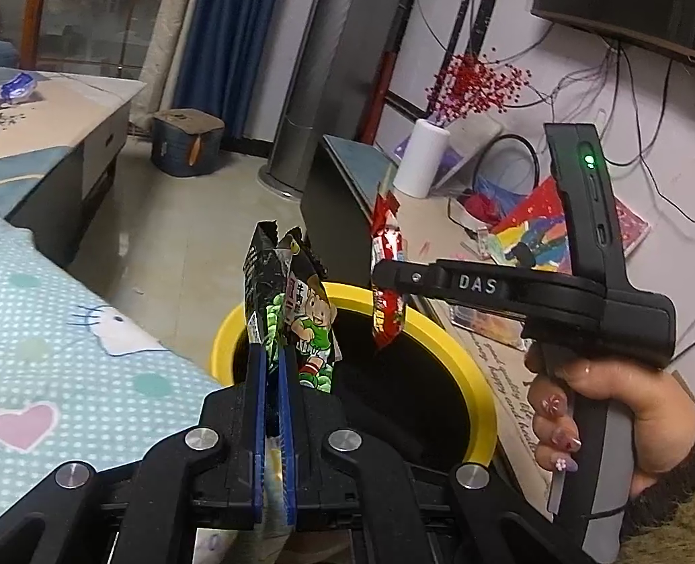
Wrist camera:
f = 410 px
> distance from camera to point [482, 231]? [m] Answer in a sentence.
The distance between the lens and point [482, 231] is 0.89 m.
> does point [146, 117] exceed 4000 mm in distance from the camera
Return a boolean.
false
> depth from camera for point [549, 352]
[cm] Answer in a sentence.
Seen from the camera, point [549, 352] lies at a depth of 19 cm.
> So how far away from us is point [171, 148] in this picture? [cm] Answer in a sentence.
The depth of point [171, 148] is 159 cm.
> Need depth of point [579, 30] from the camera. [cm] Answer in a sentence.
The camera is separated from point [579, 30] by 78 cm.
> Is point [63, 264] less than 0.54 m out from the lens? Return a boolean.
false
